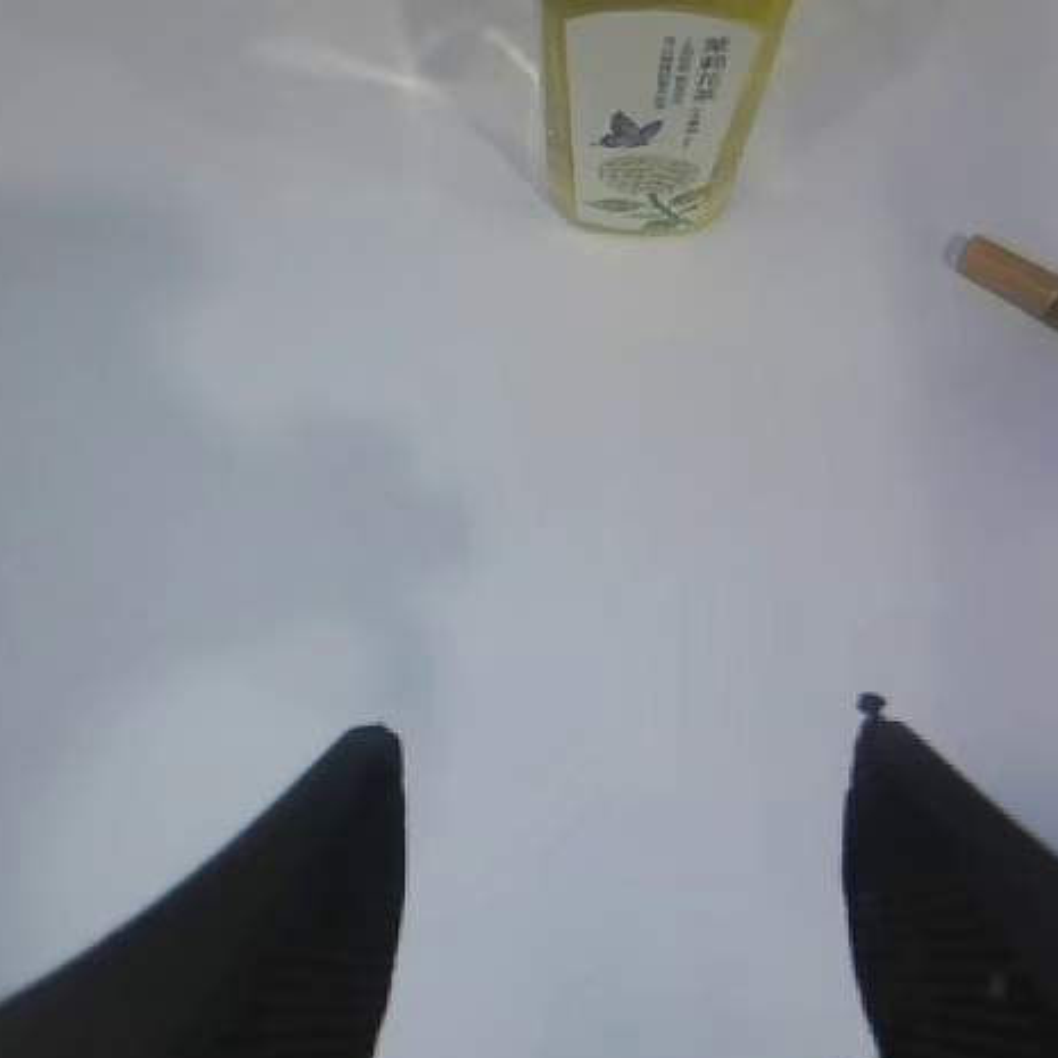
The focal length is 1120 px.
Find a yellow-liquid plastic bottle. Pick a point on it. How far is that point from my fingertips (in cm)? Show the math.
Where the fingertips would meet: pixel (625, 804), depth ≈ 12.0 cm
Yellow-liquid plastic bottle: pixel (656, 80), depth ≈ 27.0 cm
Forward = object depth - fingertip depth = 27.0 - 12.0 = 15.0 cm
Right of the fingertips ≈ 1.0 cm
Down from the fingertips ≈ -13.5 cm
Distance = √(forward² + right² + down²) = √(15.0² + 1.0² + (-13.5)²) = 20.2 cm
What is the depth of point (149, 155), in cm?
36.8
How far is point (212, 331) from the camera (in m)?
0.361
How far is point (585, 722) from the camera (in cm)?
34.7
